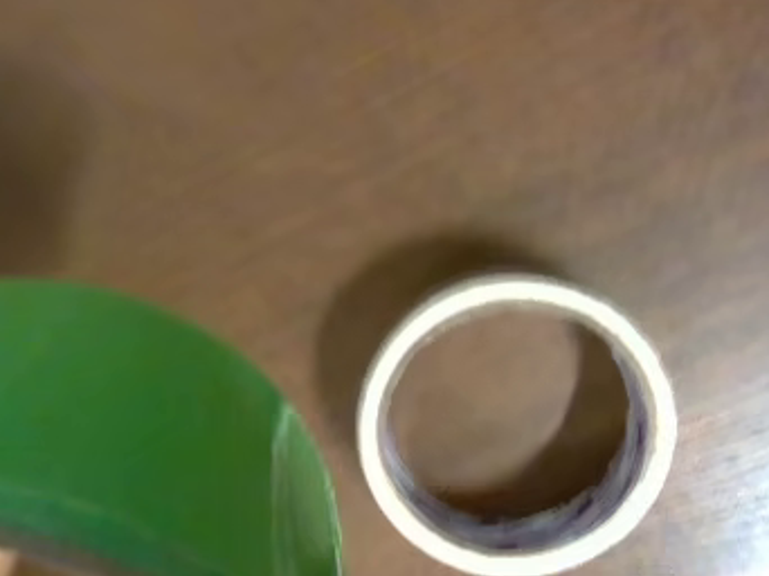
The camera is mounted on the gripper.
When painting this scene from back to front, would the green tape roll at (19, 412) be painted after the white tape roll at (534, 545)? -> Yes.
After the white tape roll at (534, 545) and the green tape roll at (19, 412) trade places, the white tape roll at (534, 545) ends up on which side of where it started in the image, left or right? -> Left.
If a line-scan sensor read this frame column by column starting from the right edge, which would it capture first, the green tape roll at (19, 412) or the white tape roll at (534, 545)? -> The white tape roll.
